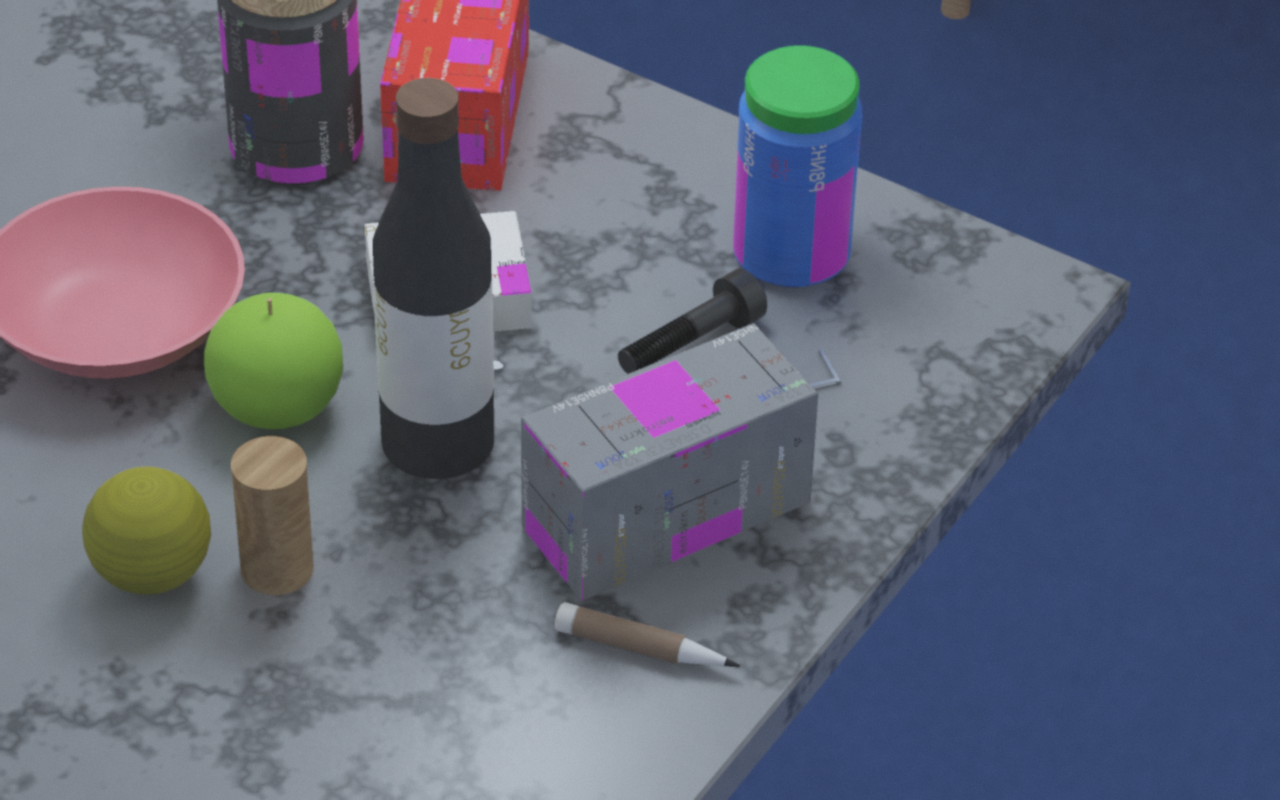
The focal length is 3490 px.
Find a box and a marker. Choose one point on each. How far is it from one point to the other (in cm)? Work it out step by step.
Box: at (667, 460), depth ≈ 172.7 cm
Marker: at (635, 637), depth ≈ 172.7 cm
Difference in the image plane ≈ 8.9 cm
Depth difference = 172.7 − 172.7 = 0.0 cm
Distance = √(difference in the image plane² + depth difference²) = √(8.9² + 0.0²) = 8.9 cm
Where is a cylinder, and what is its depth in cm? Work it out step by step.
Position in the image: (272, 515)
Edges: (266, 437), (278, 594)
Span in the image = √((278 − 266)² + (594 − 437)²) = 157 px
True span ≈ 8.3 cm
Depth = focal length × true span ÷ span in the image = 3490 × 8.3 ÷ 157 = 184.5 cm
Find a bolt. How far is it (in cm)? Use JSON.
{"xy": [726, 305], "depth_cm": 189.2}
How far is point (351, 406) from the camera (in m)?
1.861
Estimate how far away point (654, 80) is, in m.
3.386
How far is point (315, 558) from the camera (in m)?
1.780
